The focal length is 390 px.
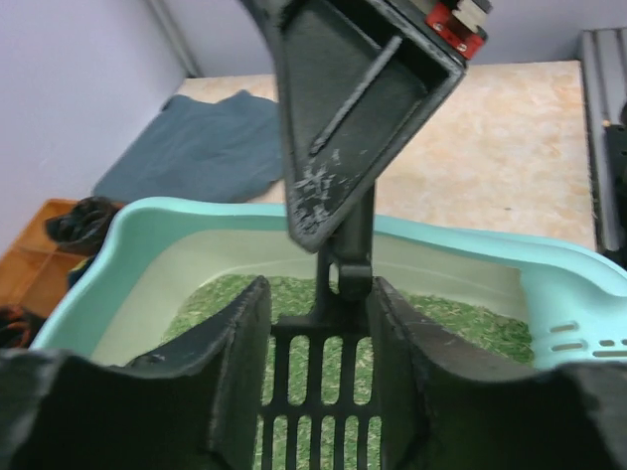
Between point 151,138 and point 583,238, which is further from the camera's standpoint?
point 151,138

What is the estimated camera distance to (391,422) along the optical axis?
3.78 inches

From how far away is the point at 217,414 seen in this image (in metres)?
0.071

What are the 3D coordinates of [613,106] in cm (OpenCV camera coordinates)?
(38.8, -16.6, 49.2)

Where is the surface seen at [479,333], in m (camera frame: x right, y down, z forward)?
(0.158, 0.094, 0.365)

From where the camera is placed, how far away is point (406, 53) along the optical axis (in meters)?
0.126

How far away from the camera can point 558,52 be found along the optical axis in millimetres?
611

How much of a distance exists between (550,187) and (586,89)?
18.7 centimetres

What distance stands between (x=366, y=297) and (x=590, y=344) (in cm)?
20.2

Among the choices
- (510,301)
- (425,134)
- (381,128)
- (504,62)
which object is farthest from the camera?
(504,62)

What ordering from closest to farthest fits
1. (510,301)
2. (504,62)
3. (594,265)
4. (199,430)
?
(199,430), (594,265), (510,301), (504,62)

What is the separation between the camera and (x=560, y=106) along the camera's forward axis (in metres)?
0.517

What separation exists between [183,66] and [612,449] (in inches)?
36.90

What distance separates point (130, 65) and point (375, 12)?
0.733 meters

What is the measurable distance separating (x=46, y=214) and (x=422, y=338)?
0.668 metres

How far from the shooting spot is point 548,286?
0.280 meters

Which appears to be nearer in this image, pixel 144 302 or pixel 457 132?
pixel 144 302

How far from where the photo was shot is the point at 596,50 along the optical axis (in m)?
0.556

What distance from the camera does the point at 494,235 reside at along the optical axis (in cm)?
30.5

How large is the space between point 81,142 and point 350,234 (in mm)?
657

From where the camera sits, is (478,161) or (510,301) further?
(478,161)

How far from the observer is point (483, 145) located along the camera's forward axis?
50.9 cm

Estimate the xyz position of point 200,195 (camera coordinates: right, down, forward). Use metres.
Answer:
(-0.159, -0.056, 0.549)
